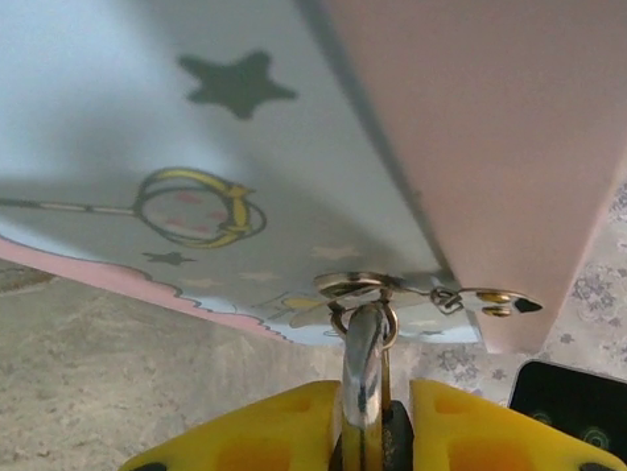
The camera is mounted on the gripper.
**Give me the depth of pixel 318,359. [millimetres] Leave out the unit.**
278

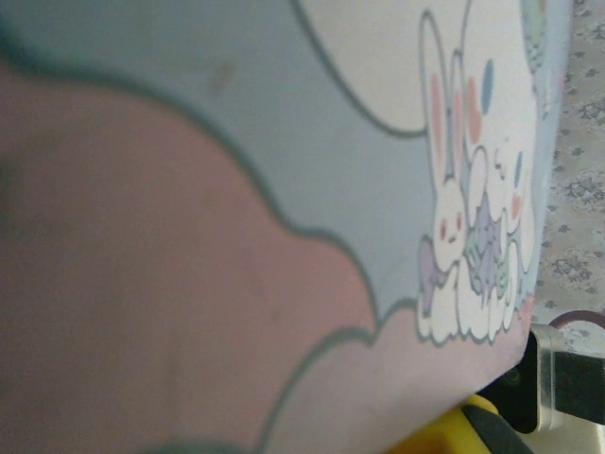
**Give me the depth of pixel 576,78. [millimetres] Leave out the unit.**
548

